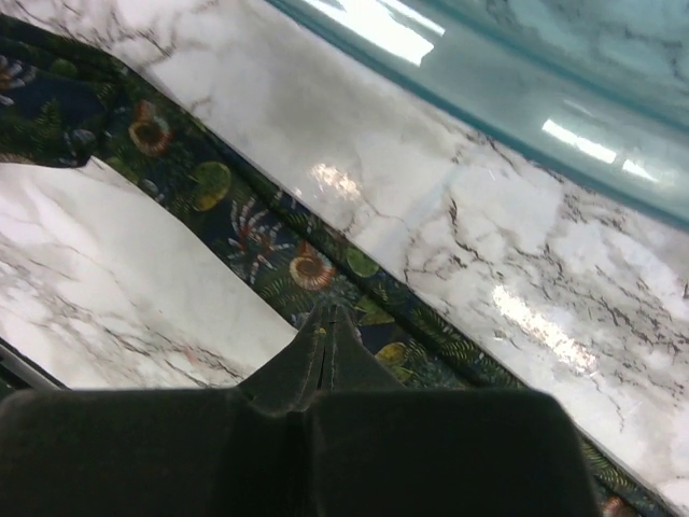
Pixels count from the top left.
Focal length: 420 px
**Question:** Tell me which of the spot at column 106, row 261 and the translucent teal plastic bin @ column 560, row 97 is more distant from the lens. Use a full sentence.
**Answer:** Of the spot at column 106, row 261 and the translucent teal plastic bin @ column 560, row 97, the camera is farther from the spot at column 106, row 261.

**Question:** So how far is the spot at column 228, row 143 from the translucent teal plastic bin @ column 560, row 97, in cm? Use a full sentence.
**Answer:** Going straight from the spot at column 228, row 143 to the translucent teal plastic bin @ column 560, row 97 covers 13 cm.

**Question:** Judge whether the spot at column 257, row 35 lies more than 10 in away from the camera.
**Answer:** Nope.

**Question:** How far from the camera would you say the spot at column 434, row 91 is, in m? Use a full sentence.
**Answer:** Relative to the camera, the spot at column 434, row 91 sits at a depth of 0.15 m.

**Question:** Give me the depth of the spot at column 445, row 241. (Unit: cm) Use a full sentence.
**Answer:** The camera is separated from the spot at column 445, row 241 by 17 cm.

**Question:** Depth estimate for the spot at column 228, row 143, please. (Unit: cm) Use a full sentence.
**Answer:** The spot at column 228, row 143 lies at roughly 18 cm from the camera.

